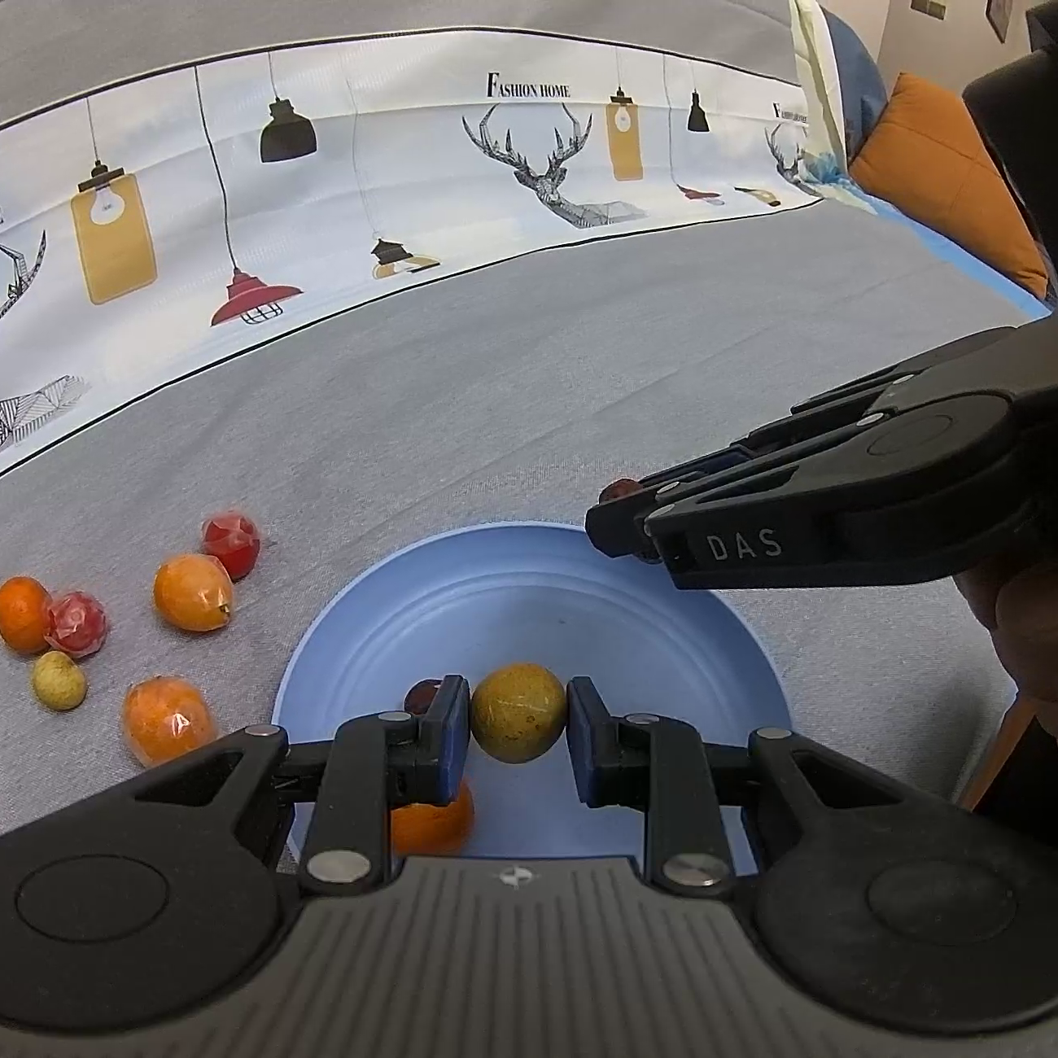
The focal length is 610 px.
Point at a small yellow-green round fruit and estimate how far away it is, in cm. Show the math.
Location: (518, 703)
Edge pixels: (518, 663), (518, 762)
Apparent size = 762 - 663 = 99 px
True size ~ 2.4 cm
Depth = focal length * true size / apparent size = 610 * 2.4 / 99 = 14.8 cm
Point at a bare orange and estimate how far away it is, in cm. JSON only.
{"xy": [20, 608], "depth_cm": 21.2}
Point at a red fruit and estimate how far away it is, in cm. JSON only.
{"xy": [233, 541], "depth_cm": 27.1}
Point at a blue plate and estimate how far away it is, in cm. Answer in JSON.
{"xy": [478, 601], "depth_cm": 27.4}
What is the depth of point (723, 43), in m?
0.68
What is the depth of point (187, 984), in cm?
3.9
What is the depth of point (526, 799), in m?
0.22
